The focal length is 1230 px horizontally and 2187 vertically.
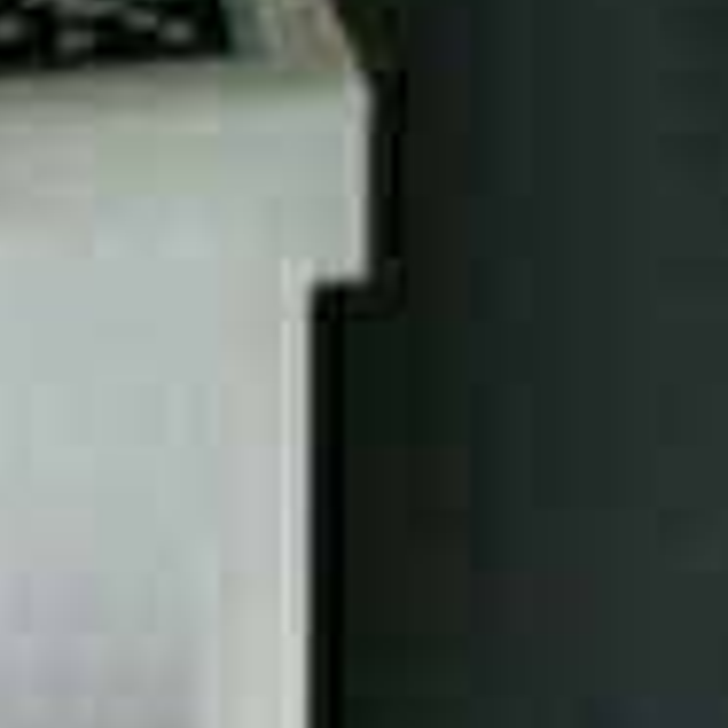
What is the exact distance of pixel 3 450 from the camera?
4.86 inches

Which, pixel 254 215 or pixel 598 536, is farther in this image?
pixel 598 536

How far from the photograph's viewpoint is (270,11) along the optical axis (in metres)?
0.089

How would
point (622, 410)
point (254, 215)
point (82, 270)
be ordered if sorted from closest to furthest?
point (254, 215)
point (82, 270)
point (622, 410)

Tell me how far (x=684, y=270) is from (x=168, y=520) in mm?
58

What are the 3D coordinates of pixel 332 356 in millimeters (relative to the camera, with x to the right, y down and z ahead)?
(-3, 0, 132)

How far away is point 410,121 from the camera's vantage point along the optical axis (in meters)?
0.127

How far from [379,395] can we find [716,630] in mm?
45

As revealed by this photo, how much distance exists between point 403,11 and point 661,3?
0.027m

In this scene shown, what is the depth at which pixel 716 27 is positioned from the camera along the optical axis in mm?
133

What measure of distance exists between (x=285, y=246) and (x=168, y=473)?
0.052m

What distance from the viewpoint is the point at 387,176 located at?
0.128 m

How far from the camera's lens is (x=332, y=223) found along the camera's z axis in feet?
0.263

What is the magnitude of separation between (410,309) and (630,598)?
1.36 inches

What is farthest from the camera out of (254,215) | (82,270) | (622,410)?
(622,410)

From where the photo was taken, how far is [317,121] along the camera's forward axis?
0.257ft

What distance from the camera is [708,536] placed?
0.148 m

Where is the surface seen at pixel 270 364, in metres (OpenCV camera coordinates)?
(-0.006, 0.000, 0.081)

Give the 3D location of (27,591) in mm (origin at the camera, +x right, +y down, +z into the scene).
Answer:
(-35, 13, 127)

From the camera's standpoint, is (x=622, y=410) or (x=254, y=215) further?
(x=622, y=410)

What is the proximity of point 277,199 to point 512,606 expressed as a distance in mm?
72

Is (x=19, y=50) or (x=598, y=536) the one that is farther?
(x=598, y=536)

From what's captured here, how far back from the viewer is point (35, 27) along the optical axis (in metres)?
0.086
